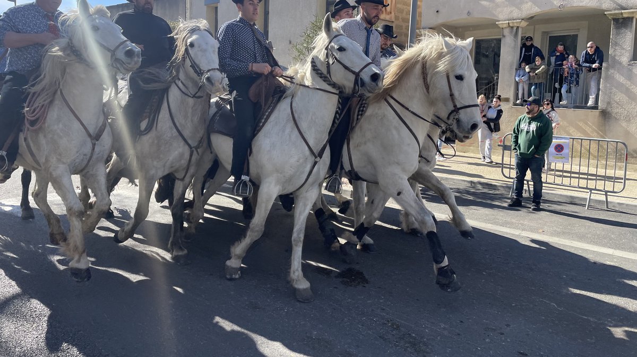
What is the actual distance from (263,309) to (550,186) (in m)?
7.55

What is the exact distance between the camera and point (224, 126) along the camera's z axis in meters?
4.97

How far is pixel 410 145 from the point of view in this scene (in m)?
4.84

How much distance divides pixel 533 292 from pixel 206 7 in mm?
21072

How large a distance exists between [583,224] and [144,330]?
626 cm

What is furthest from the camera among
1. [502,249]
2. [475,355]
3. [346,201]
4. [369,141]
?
[346,201]

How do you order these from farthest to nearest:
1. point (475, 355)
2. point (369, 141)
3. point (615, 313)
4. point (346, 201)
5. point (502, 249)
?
point (346, 201) > point (502, 249) > point (369, 141) > point (615, 313) > point (475, 355)

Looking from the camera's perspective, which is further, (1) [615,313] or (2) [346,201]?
(2) [346,201]

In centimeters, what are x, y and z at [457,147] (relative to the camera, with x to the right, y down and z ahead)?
(437, -99, 1633)

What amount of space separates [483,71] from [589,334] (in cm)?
1493

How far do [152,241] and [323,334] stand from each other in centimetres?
297

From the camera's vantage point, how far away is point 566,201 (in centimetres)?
914

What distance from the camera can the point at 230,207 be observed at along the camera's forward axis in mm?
7961

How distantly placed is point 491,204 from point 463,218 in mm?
3405

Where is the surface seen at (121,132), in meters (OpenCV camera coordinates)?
(-1.99, -0.46, 5.26)

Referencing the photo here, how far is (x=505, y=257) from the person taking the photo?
5.71m

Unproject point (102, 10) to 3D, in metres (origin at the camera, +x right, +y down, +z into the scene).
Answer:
(-1.91, -1.49, 4.58)

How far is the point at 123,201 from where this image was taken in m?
8.07

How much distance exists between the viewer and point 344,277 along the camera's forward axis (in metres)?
4.97

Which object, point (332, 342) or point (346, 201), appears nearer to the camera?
point (332, 342)

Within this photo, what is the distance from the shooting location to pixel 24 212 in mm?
6660

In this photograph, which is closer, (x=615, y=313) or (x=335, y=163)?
(x=615, y=313)

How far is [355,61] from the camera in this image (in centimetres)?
421
